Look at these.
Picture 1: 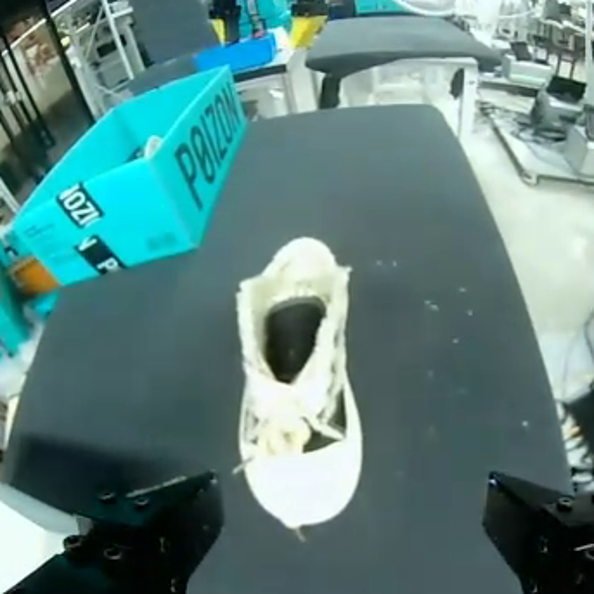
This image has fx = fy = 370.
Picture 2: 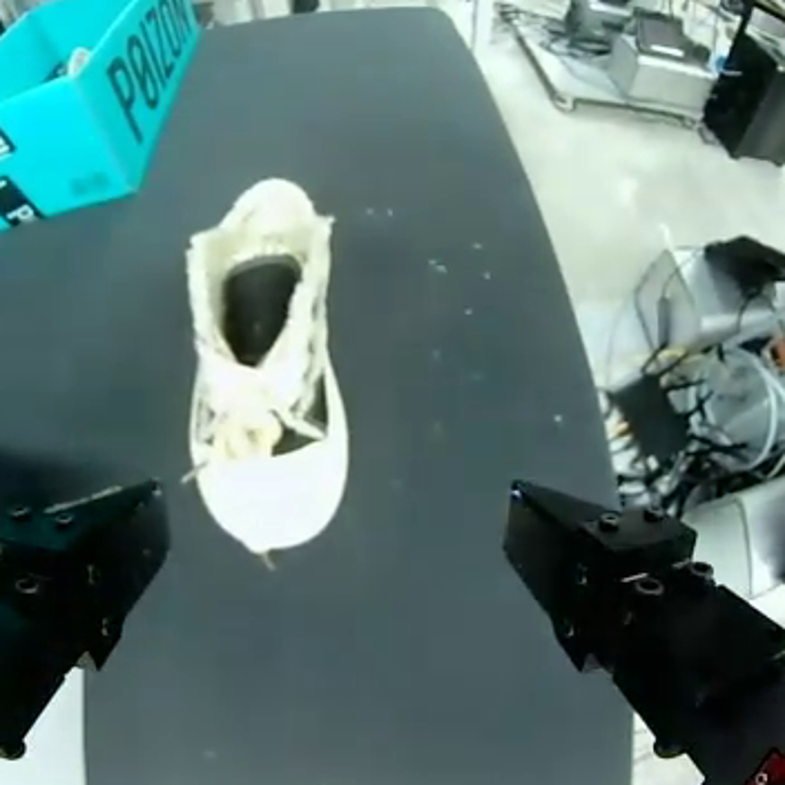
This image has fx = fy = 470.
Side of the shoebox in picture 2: left.
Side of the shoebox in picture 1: left.
